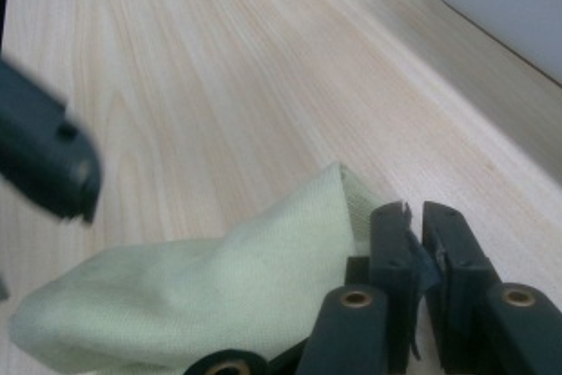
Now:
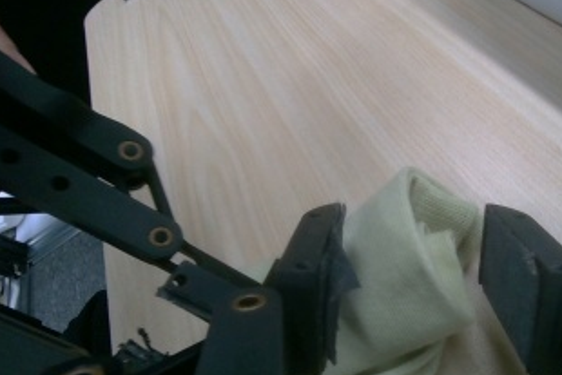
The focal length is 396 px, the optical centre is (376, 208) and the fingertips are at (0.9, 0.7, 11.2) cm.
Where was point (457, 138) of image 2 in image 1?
[392, 145]
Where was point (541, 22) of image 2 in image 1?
[486, 41]
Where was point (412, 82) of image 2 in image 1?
[353, 85]
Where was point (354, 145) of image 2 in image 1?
[285, 143]
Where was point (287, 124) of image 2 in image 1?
[217, 116]
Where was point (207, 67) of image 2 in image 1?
[140, 49]
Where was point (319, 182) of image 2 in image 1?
[243, 178]
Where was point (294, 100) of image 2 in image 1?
[228, 92]
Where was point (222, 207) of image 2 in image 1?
[131, 197]
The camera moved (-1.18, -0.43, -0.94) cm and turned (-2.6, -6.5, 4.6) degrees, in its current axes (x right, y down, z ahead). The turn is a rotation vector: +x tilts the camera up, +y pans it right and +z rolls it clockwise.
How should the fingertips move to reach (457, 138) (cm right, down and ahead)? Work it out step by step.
Same point in image 1: (392, 145)
Lens distortion: small
Without the rotation = (392, 145) rotated by (2.6, 6.5, -4.6) degrees = (432, 123)
Disparity in x = 432 - 457 = -25 px
Pixels from centre = 432 - 376 = 56 px
Depth = (focal length · move right - pixels from centre · move ahead) / disparity = (396 · (-1.18) - 56 · (-0.94)) / (-25) = (-467.28 - (-52.64)) / (-25) = -414.64 / (-25) = 16.6 cm
Right of the camera = (x - centre x) · depth / focal length = (457 - 376) · 16.6 / 396 = 3.4 cm
Down from the camera = (y - centre y) · depth / focal length = (138 - 208) · 16.6 / 396 = -2.9 cm
From the fingertips = (right, down, depth) - fingertips = (3.4, -2.9, 16.6) - (0.9, 0.7, 11.2) = (2.5, -3.6, 5.4) cm
Between the fingers? no
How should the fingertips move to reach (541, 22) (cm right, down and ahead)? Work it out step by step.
Same point in image 1: (486, 41)
Lens distortion: small
Without the rotation = (486, 41) rotated by (2.6, 6.5, -4.6) degrees = (524, 2)
Disparity in y = 2 - 22 = -20 px
Pixels from centre = 2 - 208 = -206 px
Depth = (focal length · move down - pixels from centre · move ahead) / disparity = (396 · (-0.43) - (-206) · (-0.94)) / (-20) = (-170.28 - 193.64) / (-20) = -363.92 / (-20) = 18.2 cm
Right of the camera = (x - centre x) · depth / focal length = (541 - 376) · 18.2 / 396 = 7.6 cm
Down from the camera = (y - centre y) · depth / focal length = (22 - 208) · 18.2 / 396 = -8.5 cm
From the fingertips = (right, down, depth) - fingertips = (7.6, -8.5, 18.2) - (0.9, 0.7, 11.2) = (6.7, -9.2, 7.0) cm
Between the fingers? no
